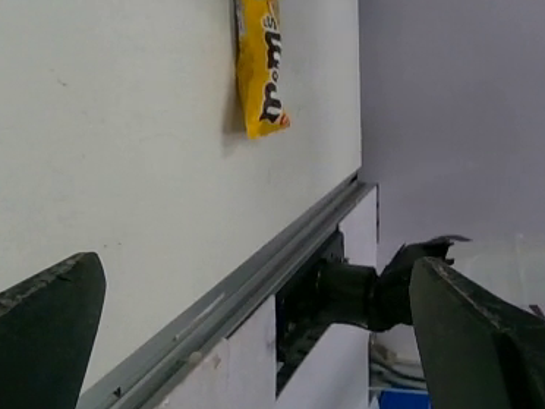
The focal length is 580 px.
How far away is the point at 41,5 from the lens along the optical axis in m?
0.255

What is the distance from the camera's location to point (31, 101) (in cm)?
25.2

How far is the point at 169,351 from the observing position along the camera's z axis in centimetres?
37.5

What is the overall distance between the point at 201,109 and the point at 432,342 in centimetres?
29.1

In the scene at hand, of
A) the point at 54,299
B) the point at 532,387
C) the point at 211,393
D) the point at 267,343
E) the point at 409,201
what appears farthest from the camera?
the point at 409,201

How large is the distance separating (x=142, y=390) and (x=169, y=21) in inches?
8.85

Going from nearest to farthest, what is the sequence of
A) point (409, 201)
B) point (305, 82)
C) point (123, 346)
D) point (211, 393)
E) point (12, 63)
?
point (12, 63)
point (123, 346)
point (211, 393)
point (305, 82)
point (409, 201)

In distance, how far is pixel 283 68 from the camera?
20.52 inches

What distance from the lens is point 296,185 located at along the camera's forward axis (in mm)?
567

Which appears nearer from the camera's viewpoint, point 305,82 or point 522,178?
point 305,82

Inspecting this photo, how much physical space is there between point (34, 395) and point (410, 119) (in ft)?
2.493

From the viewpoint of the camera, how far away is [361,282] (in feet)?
1.918

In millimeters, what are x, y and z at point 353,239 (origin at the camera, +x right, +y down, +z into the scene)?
(108, 46, 763)

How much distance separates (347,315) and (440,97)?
363 mm

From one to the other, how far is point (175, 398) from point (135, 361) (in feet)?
0.165

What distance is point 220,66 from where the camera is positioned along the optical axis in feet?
1.347

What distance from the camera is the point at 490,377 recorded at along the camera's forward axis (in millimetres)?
93

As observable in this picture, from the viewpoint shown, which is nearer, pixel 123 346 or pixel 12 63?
pixel 12 63

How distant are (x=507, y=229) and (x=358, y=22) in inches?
14.04

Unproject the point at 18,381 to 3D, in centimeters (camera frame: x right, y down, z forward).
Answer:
(-4.6, 3.2, 10.3)

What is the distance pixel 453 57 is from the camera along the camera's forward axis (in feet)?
2.522

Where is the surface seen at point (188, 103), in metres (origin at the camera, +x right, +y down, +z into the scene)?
(-0.055, -0.066, 0.375)

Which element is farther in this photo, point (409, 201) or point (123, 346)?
point (409, 201)
